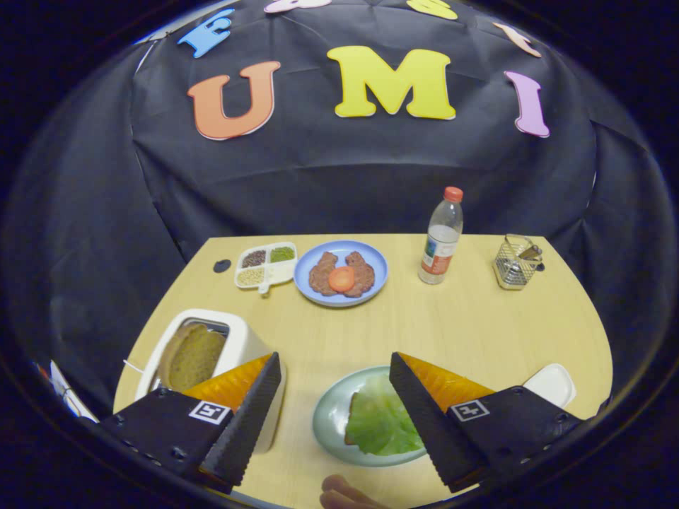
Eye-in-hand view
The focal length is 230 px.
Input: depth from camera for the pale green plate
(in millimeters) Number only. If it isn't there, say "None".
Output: 238
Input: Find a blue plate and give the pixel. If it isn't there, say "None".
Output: (374, 265)
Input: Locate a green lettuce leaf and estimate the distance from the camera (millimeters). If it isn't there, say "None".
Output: (381, 424), 214 millimeters
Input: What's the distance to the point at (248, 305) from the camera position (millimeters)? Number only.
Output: 450
